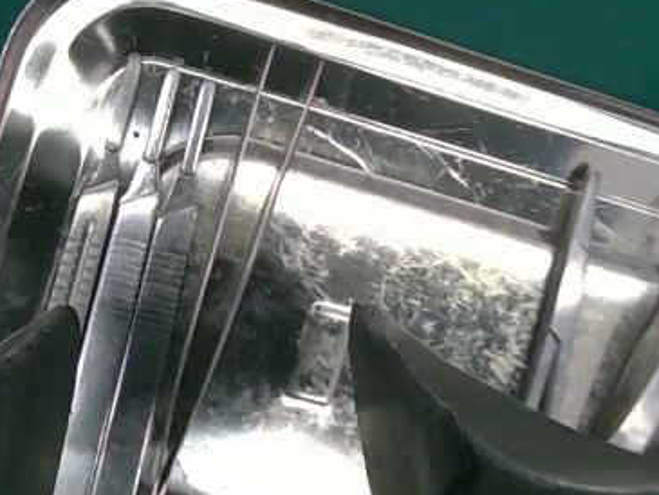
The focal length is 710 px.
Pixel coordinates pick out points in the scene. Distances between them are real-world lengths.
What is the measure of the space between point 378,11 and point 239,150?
5.0cm

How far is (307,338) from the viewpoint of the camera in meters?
0.182

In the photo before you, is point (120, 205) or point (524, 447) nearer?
point (524, 447)

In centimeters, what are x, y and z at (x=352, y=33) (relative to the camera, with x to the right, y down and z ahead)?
(0.6, -5.4, 17.5)

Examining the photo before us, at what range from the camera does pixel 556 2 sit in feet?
0.614

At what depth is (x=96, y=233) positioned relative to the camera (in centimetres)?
16.9

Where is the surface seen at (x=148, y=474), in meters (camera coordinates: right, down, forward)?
(-0.046, 0.057, 0.177)

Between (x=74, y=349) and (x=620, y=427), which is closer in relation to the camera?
(x=74, y=349)

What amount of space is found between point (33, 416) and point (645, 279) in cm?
16.0

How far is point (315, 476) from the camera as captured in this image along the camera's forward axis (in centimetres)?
18.5

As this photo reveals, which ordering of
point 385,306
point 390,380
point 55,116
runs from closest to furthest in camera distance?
1. point 390,380
2. point 55,116
3. point 385,306

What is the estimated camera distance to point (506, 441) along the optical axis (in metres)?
0.083

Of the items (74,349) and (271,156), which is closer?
(74,349)

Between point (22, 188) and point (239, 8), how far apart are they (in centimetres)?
6.9

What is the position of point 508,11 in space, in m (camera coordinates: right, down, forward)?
(0.046, -0.061, 0.185)

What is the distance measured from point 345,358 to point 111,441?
0.205 ft

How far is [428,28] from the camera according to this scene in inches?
7.13

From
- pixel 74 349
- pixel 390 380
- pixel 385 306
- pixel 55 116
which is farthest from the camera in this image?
pixel 385 306

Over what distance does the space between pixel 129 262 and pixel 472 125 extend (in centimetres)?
9.4

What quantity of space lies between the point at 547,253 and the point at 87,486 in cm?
13.3

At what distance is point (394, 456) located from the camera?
4.34 inches

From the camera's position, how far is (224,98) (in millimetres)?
172

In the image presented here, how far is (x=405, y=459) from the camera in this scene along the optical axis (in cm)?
10.3
